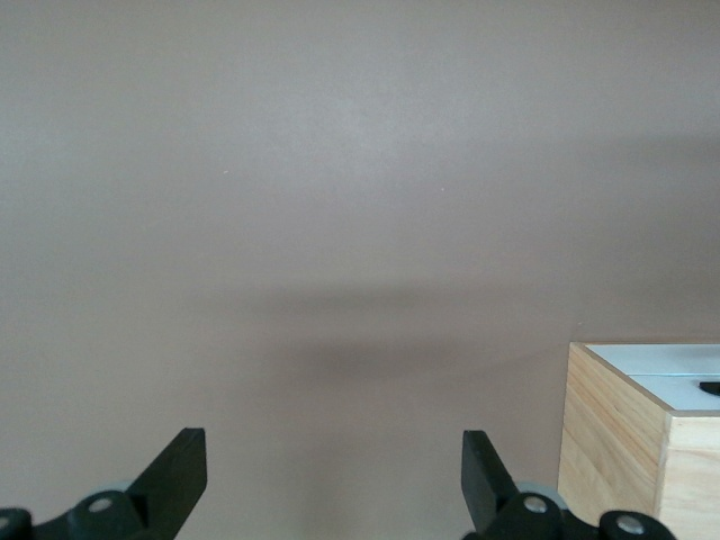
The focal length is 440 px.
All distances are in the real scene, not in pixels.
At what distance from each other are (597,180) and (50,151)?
69.0cm

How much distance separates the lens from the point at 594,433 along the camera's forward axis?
51.5 centimetres

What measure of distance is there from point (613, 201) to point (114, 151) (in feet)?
2.073

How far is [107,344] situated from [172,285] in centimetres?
12.9

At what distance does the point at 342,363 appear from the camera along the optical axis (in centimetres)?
59.1

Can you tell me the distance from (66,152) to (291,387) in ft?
1.372

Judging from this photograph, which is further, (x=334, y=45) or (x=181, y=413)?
(x=181, y=413)

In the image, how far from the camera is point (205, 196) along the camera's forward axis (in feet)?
1.812

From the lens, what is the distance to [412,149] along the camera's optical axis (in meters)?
0.538

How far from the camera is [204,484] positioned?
14.8cm

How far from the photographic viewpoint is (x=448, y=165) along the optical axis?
1.774 feet

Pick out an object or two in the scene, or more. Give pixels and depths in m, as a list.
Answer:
- box (624, 433): 0.454 m

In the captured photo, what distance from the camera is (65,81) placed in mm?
529

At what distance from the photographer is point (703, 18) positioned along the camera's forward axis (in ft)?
1.655

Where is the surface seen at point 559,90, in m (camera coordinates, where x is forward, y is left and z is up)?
(0.522, -0.236, 0.222)

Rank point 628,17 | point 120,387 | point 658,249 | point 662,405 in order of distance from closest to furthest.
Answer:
point 662,405 < point 628,17 < point 658,249 < point 120,387

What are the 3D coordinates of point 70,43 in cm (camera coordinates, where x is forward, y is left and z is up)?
(52.1, 35.3, 27.9)

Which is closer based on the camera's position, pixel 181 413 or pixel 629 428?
pixel 629 428
